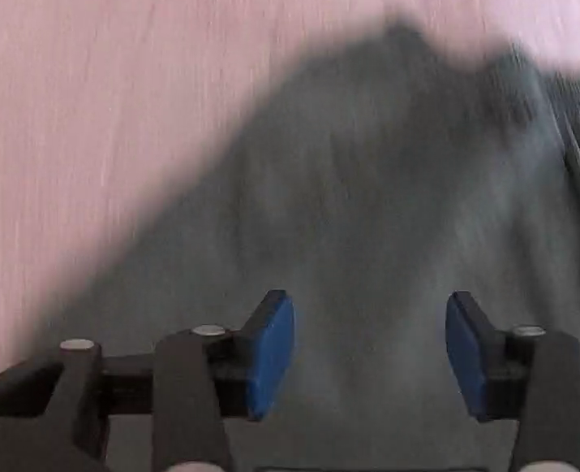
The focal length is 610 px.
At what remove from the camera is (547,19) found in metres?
0.401

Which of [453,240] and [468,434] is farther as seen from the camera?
[453,240]

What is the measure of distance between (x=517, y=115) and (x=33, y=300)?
0.932 ft

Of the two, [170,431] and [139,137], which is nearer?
[170,431]

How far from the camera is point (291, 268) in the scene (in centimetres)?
25.7

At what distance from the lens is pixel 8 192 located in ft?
0.798

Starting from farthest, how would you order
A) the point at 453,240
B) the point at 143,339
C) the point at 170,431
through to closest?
1. the point at 453,240
2. the point at 143,339
3. the point at 170,431

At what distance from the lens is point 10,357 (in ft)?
0.705

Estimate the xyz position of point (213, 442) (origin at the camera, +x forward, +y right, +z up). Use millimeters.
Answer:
(74, -10, -26)

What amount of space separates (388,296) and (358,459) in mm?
74

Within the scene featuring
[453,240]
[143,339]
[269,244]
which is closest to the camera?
[143,339]

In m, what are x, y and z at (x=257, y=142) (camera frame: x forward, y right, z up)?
(0.279, -0.015, 0.043)

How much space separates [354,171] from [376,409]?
0.366 ft

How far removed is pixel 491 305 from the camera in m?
0.286

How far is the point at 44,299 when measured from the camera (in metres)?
0.230

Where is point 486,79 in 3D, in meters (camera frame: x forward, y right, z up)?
(0.352, 0.120, 0.096)

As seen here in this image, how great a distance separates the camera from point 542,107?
35.2 cm

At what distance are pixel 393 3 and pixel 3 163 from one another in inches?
9.75

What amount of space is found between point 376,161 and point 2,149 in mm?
179

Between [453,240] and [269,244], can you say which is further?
[453,240]

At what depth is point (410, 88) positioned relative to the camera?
12.82 inches

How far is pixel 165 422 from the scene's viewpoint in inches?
3.08

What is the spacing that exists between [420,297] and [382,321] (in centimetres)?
2.5
